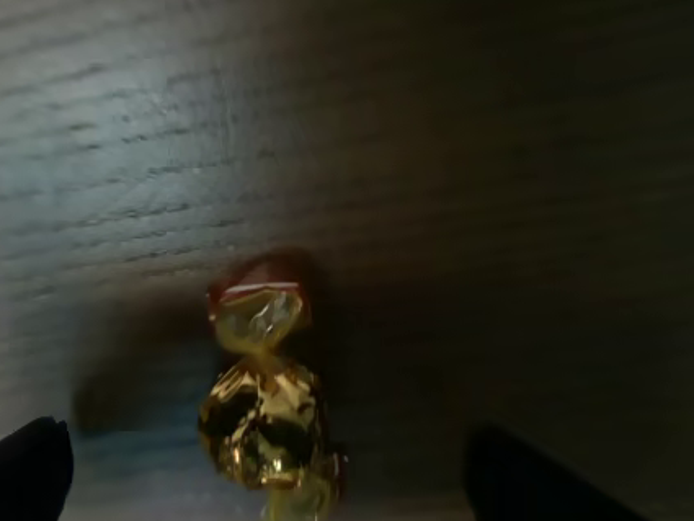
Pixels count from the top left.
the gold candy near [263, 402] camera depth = 8.6 cm
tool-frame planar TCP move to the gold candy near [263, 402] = left 0.2 cm, up 1.3 cm
